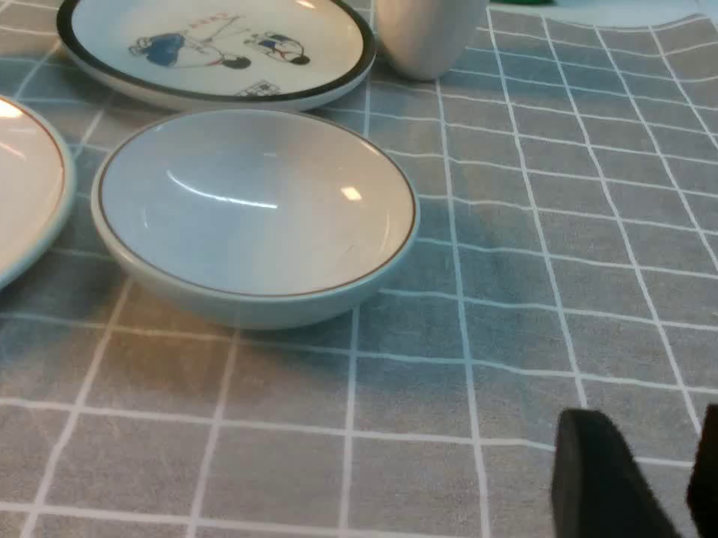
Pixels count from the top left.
Question: Point to a shallow bowl, then give the depth in cm.
Answer: x=253, y=209, 33 centimeters

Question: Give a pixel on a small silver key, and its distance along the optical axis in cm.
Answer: I don't see the small silver key anywhere in the frame.

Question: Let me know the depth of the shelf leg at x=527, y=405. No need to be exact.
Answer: I don't see any shelf leg in this image.

